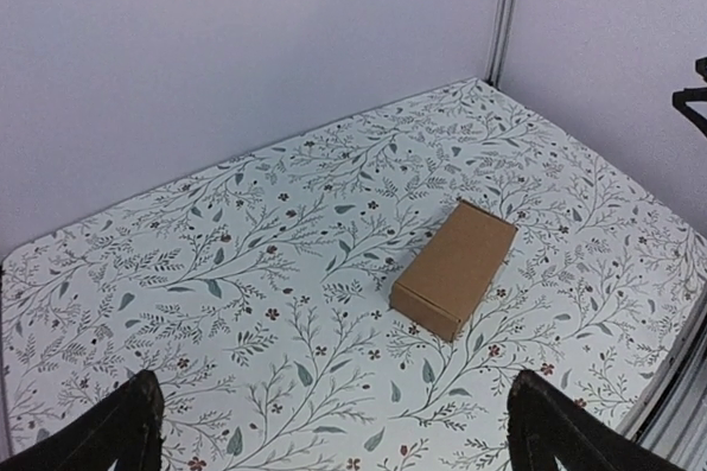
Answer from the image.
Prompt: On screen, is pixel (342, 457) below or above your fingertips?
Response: Below

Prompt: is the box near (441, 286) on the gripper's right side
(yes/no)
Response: Yes

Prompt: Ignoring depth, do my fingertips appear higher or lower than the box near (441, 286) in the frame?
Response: Lower

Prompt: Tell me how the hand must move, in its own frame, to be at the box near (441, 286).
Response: 0.124 m right / 0.203 m down / 0.303 m forward

